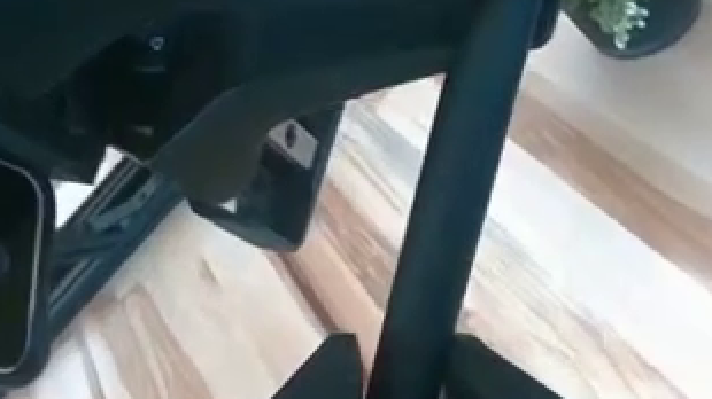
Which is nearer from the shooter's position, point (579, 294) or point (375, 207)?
point (579, 294)

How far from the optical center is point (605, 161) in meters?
0.43

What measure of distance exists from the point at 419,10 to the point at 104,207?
590 millimetres

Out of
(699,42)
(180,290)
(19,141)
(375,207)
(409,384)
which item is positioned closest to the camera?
(409,384)

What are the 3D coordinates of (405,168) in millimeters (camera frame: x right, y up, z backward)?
(33, 21, -511)

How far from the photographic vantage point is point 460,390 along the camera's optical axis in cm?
8.8

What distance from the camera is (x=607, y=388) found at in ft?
1.20

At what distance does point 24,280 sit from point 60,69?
0.152ft

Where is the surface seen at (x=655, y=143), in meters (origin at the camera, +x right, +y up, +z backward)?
(0.163, 0.030, -0.414)

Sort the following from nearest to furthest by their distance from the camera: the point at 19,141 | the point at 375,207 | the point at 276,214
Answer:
the point at 19,141 → the point at 276,214 → the point at 375,207

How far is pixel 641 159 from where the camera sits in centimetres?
41.4

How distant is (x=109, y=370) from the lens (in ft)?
1.94

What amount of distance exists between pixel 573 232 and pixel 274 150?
0.26 m

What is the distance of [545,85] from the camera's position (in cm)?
47.6

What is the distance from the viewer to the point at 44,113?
0.14 meters

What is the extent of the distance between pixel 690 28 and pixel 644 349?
7.48 inches

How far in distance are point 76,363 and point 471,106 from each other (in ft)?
1.97

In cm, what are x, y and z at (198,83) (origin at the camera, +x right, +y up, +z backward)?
(-2.9, 2.1, -13.5)

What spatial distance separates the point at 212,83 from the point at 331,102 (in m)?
0.02

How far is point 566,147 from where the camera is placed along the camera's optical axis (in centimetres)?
44.5

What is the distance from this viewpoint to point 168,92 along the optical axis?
0.458ft

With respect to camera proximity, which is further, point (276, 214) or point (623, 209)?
point (623, 209)

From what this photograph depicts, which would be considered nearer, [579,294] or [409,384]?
[409,384]
